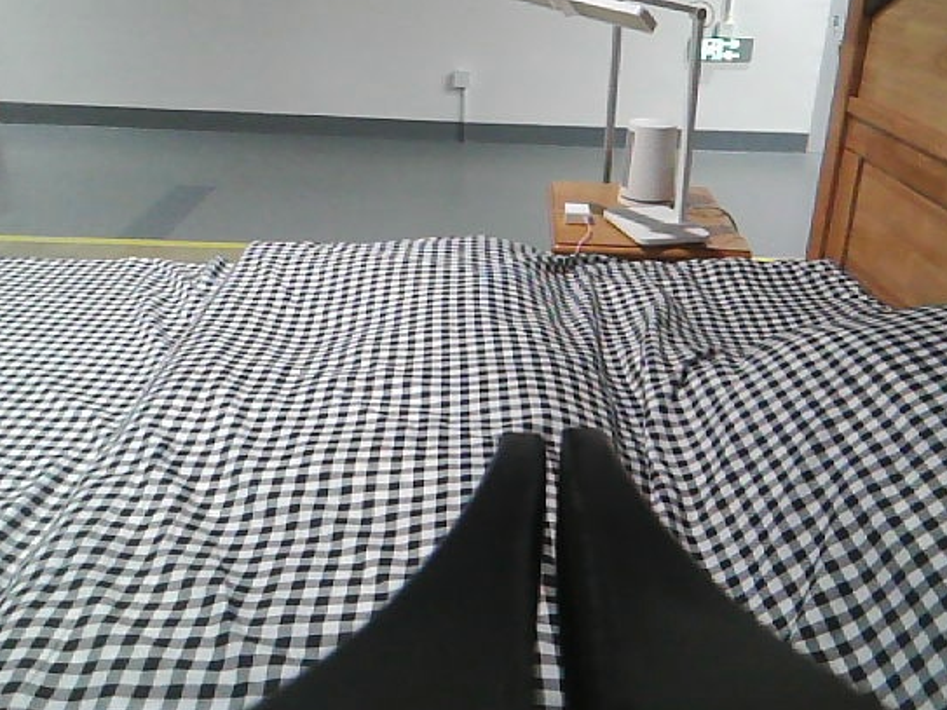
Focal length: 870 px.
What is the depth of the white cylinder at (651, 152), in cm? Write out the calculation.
Actual size: about 18.2 cm
Opposite edges: (647, 203), (654, 121)
Apparent size = sqrt((654 - 647)^2 + (203 - 121)^2) = 82 px
Distance from the camera = focal length * actual size / apparent size = 870 * 18.2 / 82 = 193.1 cm
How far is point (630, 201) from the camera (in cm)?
196.2
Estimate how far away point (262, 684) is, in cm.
55.0
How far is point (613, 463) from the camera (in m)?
0.104
